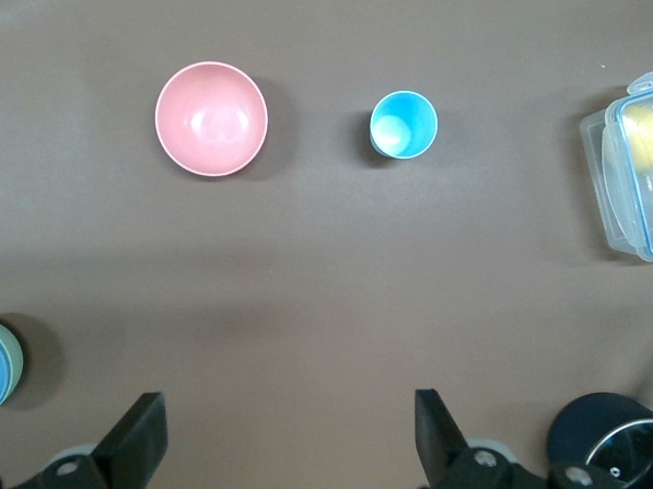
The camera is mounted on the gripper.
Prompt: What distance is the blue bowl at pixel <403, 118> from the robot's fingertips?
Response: Approx. 44.9 cm

